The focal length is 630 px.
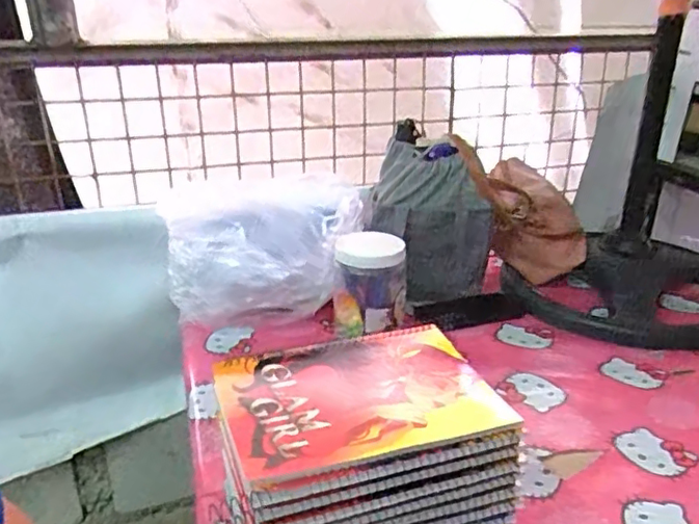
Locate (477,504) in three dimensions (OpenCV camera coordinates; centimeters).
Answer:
(9.3, 17.6, 44.7)

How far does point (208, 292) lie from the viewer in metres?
0.933

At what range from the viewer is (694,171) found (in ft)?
3.855

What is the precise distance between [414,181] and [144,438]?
2.135ft

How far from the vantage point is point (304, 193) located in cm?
103.4

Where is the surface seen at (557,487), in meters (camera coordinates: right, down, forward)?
(0.218, 0.236, 0.646)

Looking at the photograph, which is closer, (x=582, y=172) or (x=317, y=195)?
(x=317, y=195)

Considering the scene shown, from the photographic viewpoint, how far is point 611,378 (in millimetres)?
833

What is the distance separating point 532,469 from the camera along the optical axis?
0.668 m

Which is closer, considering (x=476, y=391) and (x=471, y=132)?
(x=476, y=391)

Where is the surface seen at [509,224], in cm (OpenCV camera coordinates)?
(26.1, -6.2, 102.0)

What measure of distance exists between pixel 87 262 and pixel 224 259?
258mm

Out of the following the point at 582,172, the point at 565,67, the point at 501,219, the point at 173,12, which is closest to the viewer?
the point at 501,219

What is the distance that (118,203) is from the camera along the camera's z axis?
1.011 metres

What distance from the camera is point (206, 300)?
0.940 metres

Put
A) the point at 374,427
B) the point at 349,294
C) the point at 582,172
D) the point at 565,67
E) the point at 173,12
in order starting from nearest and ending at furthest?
the point at 374,427, the point at 349,294, the point at 173,12, the point at 582,172, the point at 565,67

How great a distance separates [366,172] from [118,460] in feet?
2.179

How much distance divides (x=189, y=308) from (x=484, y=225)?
48.2 centimetres

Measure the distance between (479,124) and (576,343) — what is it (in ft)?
1.604

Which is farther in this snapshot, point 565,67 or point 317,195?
point 565,67

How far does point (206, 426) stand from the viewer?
0.744 meters

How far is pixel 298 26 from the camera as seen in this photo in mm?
1189

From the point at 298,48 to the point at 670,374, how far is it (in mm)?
738
